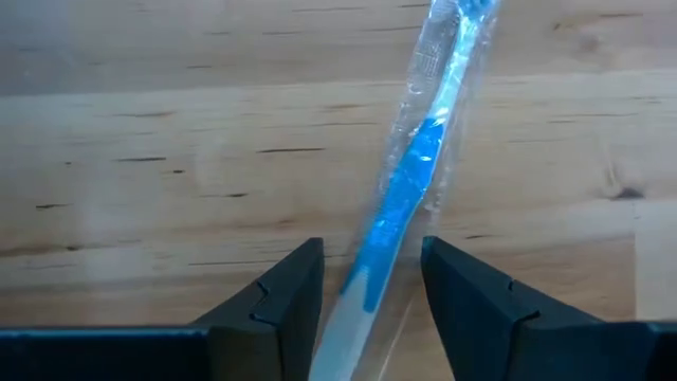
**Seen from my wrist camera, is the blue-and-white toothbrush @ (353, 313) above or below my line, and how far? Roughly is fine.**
2 cm down

